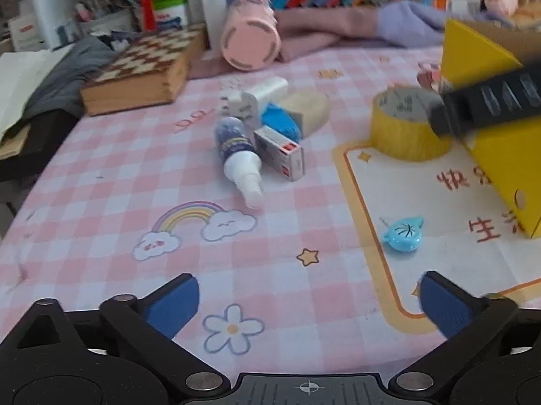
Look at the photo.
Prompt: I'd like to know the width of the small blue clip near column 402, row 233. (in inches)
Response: 1.2 in or so.

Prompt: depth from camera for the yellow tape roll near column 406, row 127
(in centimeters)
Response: That's 32.1 cm.

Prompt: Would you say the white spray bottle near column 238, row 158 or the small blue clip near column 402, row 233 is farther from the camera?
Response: I think the white spray bottle.

